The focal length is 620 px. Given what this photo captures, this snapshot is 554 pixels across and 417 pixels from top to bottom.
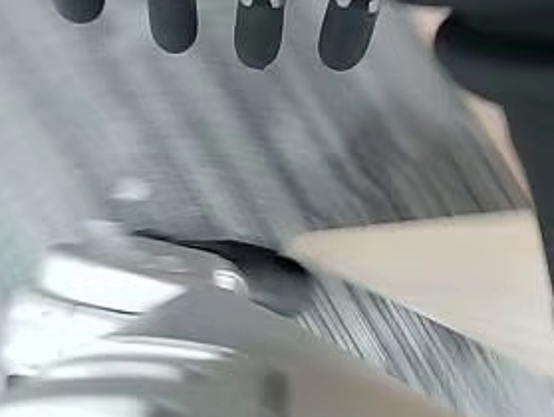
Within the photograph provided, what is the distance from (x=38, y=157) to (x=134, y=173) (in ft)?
0.307

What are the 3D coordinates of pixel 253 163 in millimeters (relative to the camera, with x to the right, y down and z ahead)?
(-25, -45, 612)

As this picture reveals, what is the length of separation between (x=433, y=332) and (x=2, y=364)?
418mm

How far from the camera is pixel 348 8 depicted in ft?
0.513

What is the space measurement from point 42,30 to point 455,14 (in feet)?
1.980

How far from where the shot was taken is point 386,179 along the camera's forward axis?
2.065 feet

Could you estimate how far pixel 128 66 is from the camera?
60.1 cm

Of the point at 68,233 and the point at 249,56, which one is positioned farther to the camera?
the point at 68,233

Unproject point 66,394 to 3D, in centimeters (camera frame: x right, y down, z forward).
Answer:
(-3.8, 3.3, 10.7)

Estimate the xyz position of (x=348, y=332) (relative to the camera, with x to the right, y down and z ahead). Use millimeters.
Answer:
(68, 120, 613)

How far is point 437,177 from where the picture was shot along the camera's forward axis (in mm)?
637

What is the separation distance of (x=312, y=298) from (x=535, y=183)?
21.65 inches

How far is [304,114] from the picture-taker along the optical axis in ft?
2.043

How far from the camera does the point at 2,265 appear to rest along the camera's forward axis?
0.574 meters

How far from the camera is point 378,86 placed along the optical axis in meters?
0.635

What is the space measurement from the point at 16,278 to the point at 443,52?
22.84 inches

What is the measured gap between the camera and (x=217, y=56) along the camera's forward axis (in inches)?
24.18

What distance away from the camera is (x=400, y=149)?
633 mm

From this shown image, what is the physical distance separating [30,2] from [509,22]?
0.623 meters
